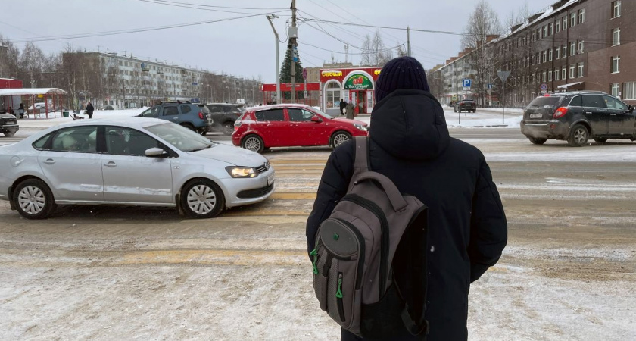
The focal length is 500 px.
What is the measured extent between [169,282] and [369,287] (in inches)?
139

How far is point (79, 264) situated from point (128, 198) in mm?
2115

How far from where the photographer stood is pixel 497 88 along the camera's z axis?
78188 mm

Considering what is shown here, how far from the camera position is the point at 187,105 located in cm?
2394

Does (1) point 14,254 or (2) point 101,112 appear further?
(2) point 101,112

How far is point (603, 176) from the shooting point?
34.0 ft

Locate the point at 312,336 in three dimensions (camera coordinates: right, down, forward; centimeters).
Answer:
(-4, 119, 360)

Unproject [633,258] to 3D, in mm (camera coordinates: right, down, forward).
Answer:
(3324, 930, 5258)

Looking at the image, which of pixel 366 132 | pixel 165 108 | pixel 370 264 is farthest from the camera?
pixel 165 108

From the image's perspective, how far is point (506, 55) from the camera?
78.2 metres

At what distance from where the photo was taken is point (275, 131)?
16312 mm

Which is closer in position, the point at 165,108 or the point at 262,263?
the point at 262,263

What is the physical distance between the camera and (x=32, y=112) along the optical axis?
6178cm

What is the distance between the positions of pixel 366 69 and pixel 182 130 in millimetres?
35286

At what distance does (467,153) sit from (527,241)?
4.53 metres

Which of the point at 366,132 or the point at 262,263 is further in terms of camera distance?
the point at 366,132

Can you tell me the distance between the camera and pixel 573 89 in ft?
198

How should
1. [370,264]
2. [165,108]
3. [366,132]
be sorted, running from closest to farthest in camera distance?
[370,264], [366,132], [165,108]

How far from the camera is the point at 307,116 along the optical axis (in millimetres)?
16391

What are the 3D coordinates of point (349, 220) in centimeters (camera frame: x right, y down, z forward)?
(11, 17, 173)

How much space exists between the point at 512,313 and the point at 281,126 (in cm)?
1292

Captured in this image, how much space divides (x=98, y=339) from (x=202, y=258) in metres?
1.90

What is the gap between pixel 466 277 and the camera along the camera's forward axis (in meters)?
2.03
